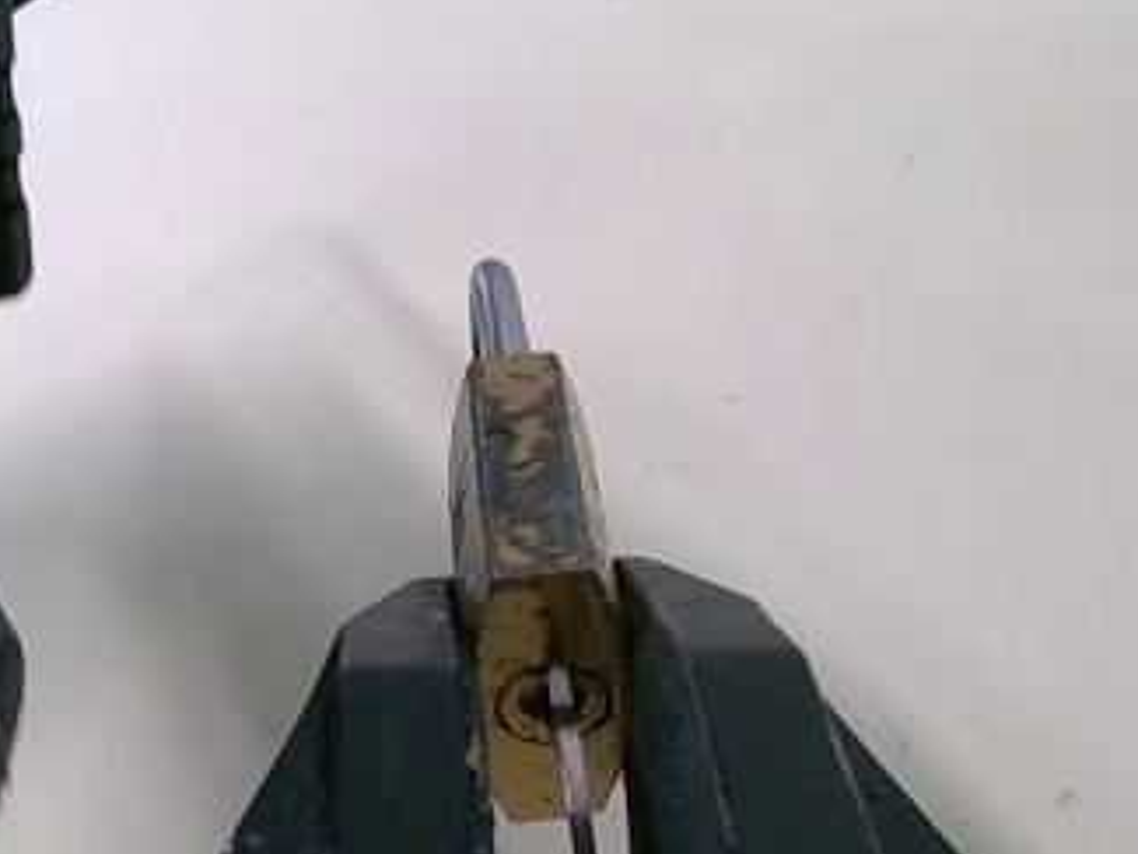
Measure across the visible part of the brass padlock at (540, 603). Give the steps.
Actual span ~ 1.0 cm
Endpoints: (465, 613), (615, 594)
Apparent span = sqrt((615 - 465)**2 + (613 - 594)**2) = 151 px
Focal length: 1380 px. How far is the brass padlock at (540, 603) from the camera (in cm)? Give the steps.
Distance from the camera = focal length * actual span / apparent span = 1380 * 1.0 / 151 = 9.1 cm
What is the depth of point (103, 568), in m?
0.29
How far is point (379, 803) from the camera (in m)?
0.07
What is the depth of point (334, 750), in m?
0.08
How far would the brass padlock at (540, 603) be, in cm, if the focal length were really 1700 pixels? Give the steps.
Distance from the camera = focal length * actual span / apparent span = 1700 * 1.0 / 151 = 11.3 cm
